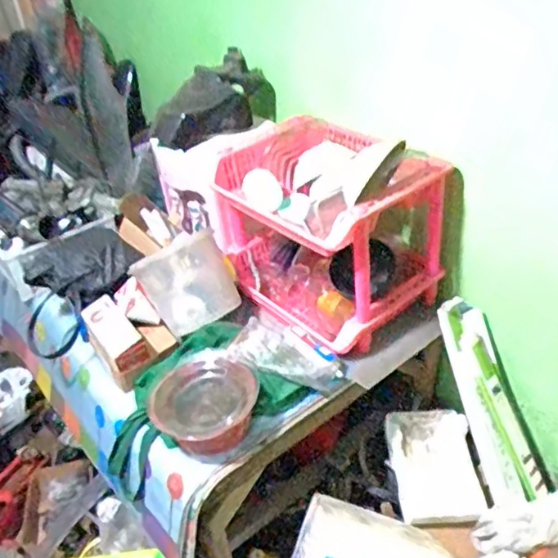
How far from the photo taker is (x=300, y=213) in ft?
4.01

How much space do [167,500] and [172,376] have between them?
0.24 metres

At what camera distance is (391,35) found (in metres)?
1.62

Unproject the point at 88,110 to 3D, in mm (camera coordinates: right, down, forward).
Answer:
(-603, -536, 1850)

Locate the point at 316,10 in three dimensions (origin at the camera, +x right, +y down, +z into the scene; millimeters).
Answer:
(103, -742, 1610)

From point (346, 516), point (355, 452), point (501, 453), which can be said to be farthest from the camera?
point (355, 452)

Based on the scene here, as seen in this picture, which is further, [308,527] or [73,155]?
[73,155]

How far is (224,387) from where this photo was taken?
1166 millimetres

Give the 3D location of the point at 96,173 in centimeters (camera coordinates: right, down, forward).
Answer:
(-57.7, -33.2, 184.1)

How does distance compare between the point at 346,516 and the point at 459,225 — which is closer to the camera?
the point at 346,516

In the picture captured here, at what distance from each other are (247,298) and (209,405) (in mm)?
286

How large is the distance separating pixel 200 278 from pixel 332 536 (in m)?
0.61

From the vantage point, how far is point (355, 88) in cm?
168.3

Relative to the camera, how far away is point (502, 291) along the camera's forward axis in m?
1.25

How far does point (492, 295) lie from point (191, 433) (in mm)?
700

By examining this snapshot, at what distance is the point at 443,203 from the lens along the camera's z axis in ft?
4.04

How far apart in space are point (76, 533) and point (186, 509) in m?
0.69

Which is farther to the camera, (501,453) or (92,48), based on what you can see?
(92,48)

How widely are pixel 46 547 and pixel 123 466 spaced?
2.117 feet

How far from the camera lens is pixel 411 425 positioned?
4.666 feet

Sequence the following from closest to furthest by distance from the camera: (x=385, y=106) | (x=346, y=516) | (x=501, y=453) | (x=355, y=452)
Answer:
(x=346, y=516), (x=501, y=453), (x=355, y=452), (x=385, y=106)

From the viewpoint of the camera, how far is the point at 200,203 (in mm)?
1435

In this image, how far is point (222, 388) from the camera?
1164mm
